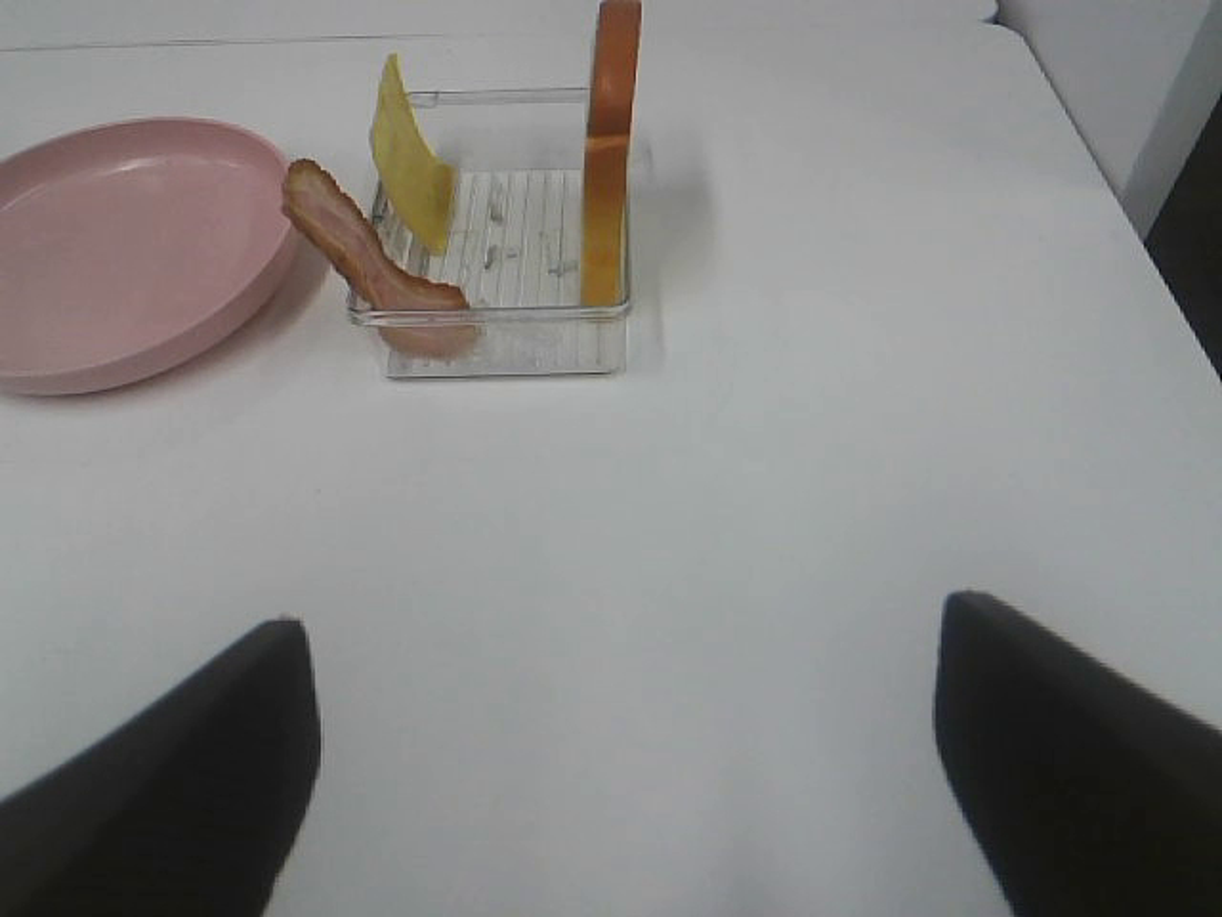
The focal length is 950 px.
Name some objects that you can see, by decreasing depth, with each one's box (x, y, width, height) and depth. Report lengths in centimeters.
clear plastic basket: [348, 88, 282, 290], 54.1 cm
pink plate: [0, 118, 296, 276], 53.8 cm
yellow chip: [370, 53, 84, 201], 53.3 cm

